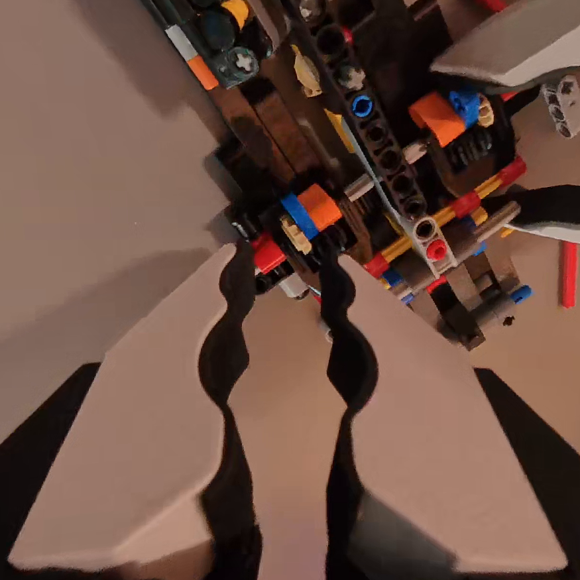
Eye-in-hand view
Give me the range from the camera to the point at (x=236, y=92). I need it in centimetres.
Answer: 14.1
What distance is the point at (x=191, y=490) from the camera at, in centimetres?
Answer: 7.0
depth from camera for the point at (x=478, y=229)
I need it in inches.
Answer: 6.2
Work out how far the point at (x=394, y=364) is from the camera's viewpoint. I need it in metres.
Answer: 0.094
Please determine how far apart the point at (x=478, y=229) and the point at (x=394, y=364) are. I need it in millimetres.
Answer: 80
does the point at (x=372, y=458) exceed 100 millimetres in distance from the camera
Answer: no
